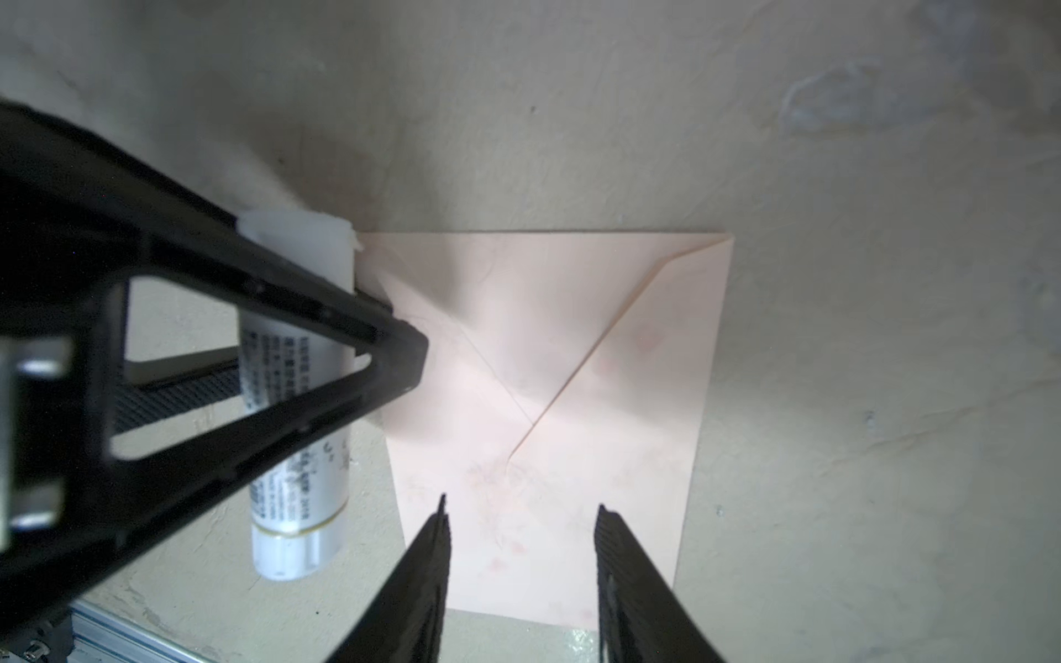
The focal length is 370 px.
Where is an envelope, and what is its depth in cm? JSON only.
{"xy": [573, 321], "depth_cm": 11.4}
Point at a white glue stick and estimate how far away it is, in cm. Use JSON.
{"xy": [298, 499], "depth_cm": 9.5}
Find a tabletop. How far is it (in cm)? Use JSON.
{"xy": [573, 115], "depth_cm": 9.5}
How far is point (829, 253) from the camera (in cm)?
9.7
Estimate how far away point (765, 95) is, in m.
0.087
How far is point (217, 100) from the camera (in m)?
0.107
